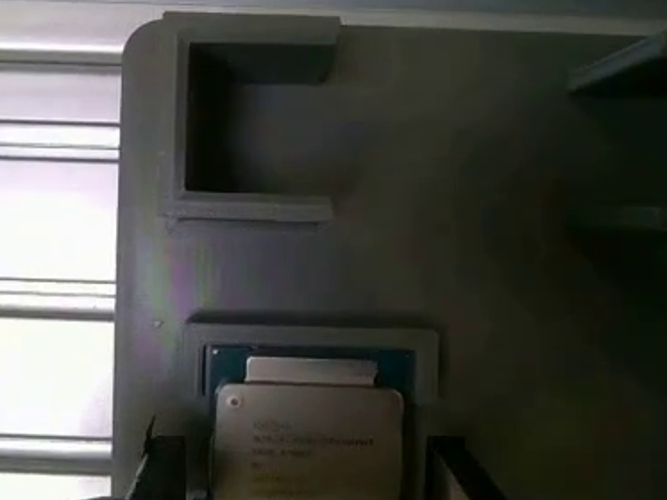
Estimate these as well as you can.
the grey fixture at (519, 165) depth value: 175 millimetres
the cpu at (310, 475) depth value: 157 millimetres
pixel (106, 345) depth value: 172 millimetres
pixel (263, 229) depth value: 168 millimetres
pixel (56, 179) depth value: 169 millimetres
